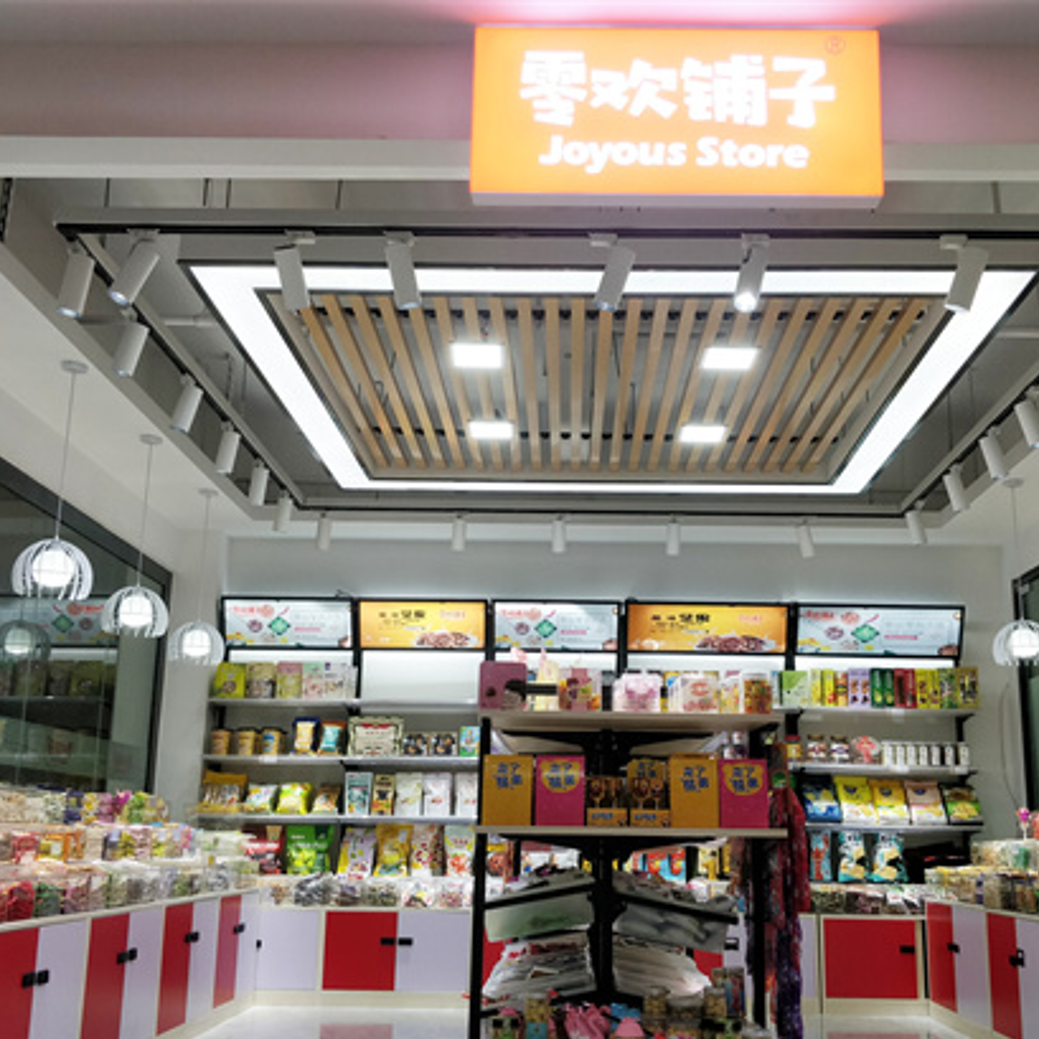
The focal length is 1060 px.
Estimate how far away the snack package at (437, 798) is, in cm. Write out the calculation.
Opposite edges: (437, 772), (437, 818)
Actual span ≈ 31.4 cm
Apparent span = 818 − 772 = 46 px
Distance = focal length × actual span / apparent span = 1060 × 31.4 / 46 = 723.6 cm
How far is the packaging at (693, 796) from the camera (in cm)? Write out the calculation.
Opposite edges: (693, 754), (693, 828)
Actual span ≈ 20.4 cm
Apparent span = 828 − 754 = 74 px
Distance = focal length × actual span / apparent span = 1060 × 20.4 / 74 = 292.2 cm
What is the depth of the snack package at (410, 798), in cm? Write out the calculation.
Opposite edges: (408, 772), (408, 818)
Actual span ≈ 29.7 cm
Apparent span = 818 − 772 = 46 px
Distance = focal length × actual span / apparent span = 1060 × 29.7 / 46 = 684.4 cm
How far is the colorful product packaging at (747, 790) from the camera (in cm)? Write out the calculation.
Opposite edges: (744, 759), (744, 828)
Actual span ≈ 21.5 cm
Apparent span = 828 − 759 = 69 px
Distance = focal length × actual span / apparent span = 1060 × 21.5 / 69 = 330.3 cm
